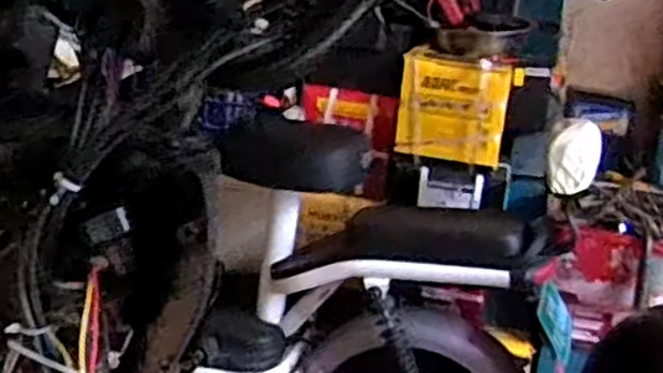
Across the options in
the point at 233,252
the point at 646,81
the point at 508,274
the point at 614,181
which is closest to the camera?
the point at 508,274

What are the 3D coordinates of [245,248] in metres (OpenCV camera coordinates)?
(-0.145, 0.106, 1.351)

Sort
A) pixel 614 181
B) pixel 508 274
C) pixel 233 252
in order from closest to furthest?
pixel 508 274, pixel 233 252, pixel 614 181

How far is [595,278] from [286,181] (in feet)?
1.937

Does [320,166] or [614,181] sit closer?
[320,166]

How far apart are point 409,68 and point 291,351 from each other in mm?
551

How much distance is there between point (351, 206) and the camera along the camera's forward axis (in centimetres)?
150.2

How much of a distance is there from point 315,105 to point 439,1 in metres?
0.309

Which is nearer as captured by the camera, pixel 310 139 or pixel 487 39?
pixel 310 139

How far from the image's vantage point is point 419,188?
1452mm

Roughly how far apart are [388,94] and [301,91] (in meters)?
0.168

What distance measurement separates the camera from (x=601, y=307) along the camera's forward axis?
1.409 metres

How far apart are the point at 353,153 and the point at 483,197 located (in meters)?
0.307

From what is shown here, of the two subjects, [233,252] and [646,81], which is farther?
[646,81]

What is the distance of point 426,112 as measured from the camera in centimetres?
140.1

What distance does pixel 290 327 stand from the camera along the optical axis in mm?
1413

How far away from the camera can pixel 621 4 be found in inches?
67.11

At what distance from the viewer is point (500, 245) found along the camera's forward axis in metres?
1.249

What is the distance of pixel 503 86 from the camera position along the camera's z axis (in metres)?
1.334

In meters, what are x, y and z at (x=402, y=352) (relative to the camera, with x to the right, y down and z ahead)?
(0.117, 0.269, 1.264)

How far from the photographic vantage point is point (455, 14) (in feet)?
4.717

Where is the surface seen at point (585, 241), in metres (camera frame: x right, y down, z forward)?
(0.456, 0.097, 1.360)

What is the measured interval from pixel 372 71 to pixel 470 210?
323 mm
